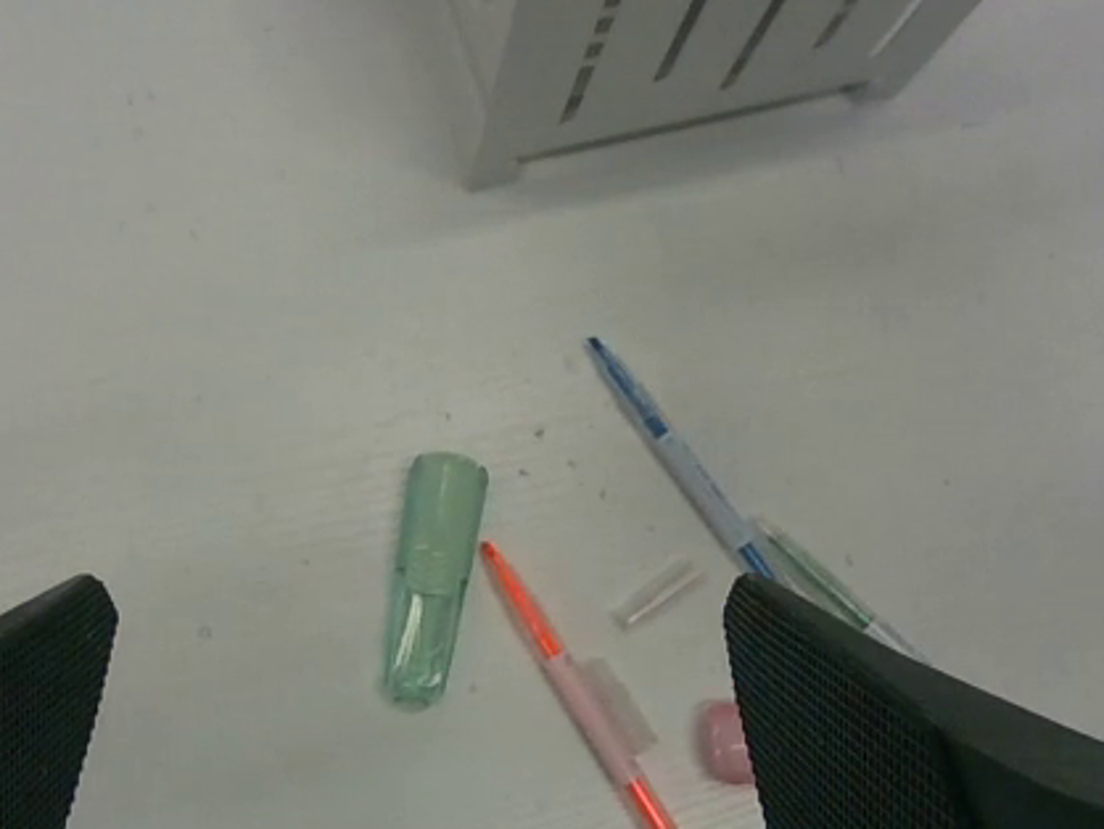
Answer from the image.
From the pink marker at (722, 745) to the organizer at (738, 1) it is 241 mm.
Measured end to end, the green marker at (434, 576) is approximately 85 mm.
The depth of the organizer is 320 mm.
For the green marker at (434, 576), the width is 25 mm.
